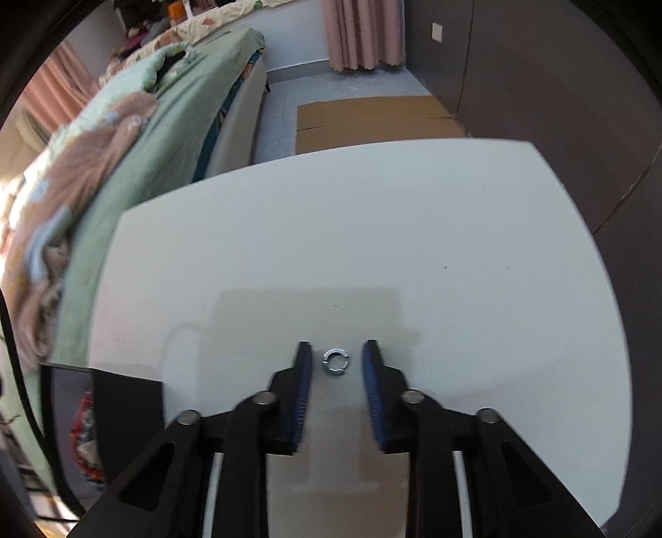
[request] How far is the spot at pixel (417, 290) from where the picture was taken?
[reply] 13.7 centimetres
[request] How far is the spot at pixel (219, 311) from where the picture was taken?
[reply] 14.6 centimetres
[request] How far is the spot at pixel (452, 358) from where the picture was taken?
[reply] 12.0 centimetres
